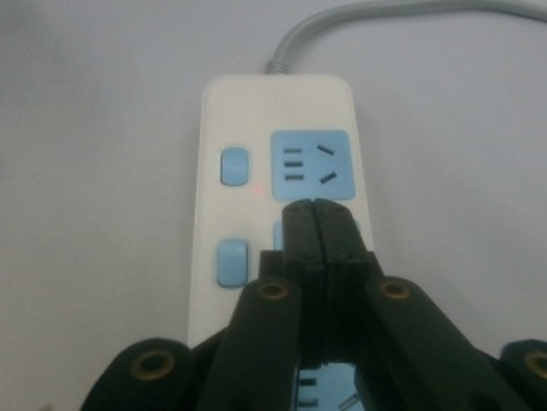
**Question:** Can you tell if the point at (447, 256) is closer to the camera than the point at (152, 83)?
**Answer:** Yes

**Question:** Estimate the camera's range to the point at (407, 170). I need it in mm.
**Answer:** 193

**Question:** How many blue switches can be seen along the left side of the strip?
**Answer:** Two blue switches are visible.

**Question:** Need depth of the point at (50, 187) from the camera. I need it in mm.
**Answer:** 186

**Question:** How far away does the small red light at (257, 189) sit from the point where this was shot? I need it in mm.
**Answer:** 156

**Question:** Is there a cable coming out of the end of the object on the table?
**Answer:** Yes, a grey one.

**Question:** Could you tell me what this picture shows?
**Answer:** A black robot gripper is held over a white power strip with blue sockets and switches, lying on a pale surface.

